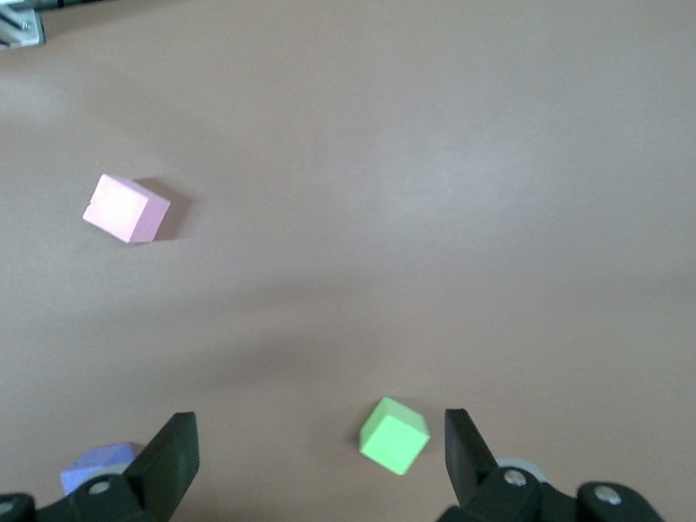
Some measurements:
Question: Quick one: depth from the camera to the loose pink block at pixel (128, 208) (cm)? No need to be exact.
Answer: 49cm

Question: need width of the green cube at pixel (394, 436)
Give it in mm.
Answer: 78mm

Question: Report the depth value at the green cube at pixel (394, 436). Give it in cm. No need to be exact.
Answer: 51cm

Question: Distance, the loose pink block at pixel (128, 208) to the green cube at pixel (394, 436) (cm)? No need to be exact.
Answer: 42cm

